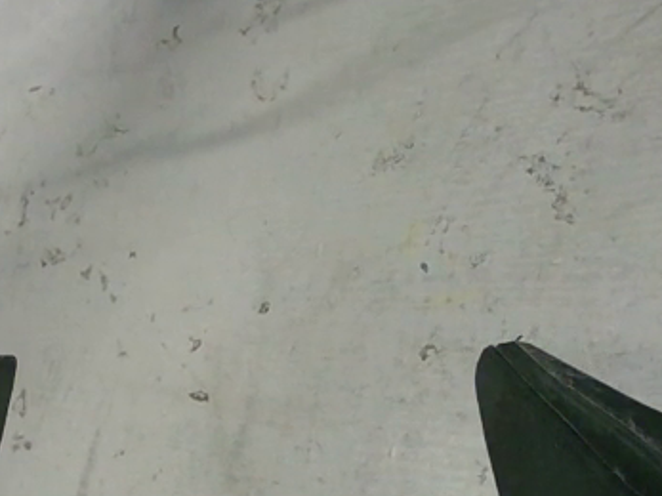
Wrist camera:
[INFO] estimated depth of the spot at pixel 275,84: 0.380 metres
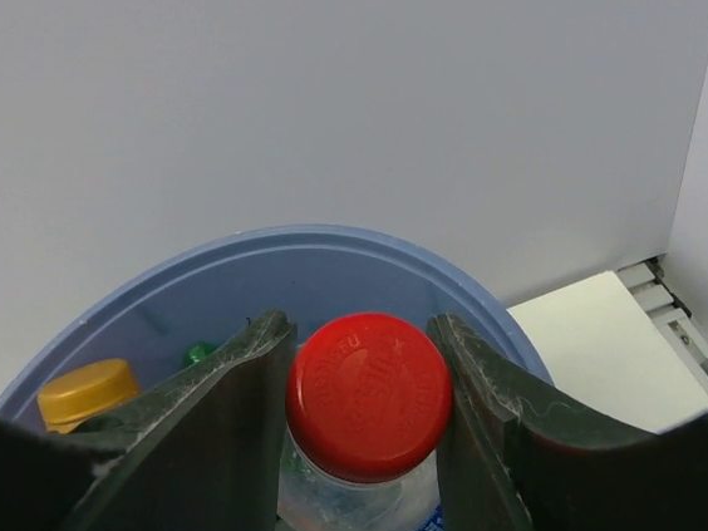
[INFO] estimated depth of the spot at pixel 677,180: 0.453 metres
